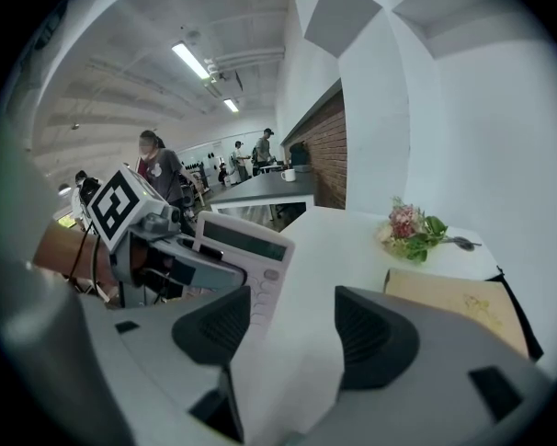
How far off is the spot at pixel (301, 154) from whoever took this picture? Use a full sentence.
The camera sees the spot at pixel (301, 154) at a depth of 2.142 metres.
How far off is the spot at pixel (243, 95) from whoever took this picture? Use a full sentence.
The camera sees the spot at pixel (243, 95) at a depth of 3.147 metres.
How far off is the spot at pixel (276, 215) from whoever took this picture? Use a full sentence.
The camera sees the spot at pixel (276, 215) at a depth of 2.378 metres.
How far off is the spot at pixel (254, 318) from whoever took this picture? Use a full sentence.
The camera sees the spot at pixel (254, 318) at a depth of 0.135 metres.
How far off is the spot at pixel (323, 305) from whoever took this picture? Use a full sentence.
The camera sees the spot at pixel (323, 305) at a depth of 0.190 metres.
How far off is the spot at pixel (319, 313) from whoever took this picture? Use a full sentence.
The camera sees the spot at pixel (319, 313) at a depth of 0.180 metres.
